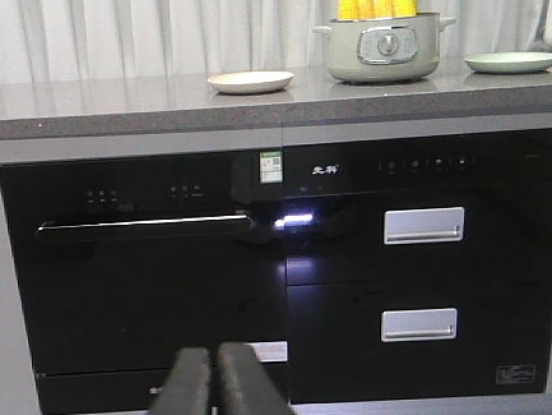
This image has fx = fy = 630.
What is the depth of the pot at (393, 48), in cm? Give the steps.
Physical span ≈ 23.5 cm
Edge pixels: (326, 53), (439, 45)
Span in pixels = √((439 − 326)² + (53 − 45)²) = 113 px
Distance = focal length × physical span ÷ span in pixels = 630 × 23.5 ÷ 113 = 131.0 cm
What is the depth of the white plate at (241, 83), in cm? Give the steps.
Physical span ≈ 16.9 cm
Edge pixels: (209, 83), (287, 83)
Span in pixels = 287 − 209 = 78 px
Distance = focal length × physical span ÷ span in pixels = 630 × 16.9 ÷ 78 = 136.5 cm
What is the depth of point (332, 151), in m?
1.279
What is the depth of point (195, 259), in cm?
136.0
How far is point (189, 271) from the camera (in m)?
1.370
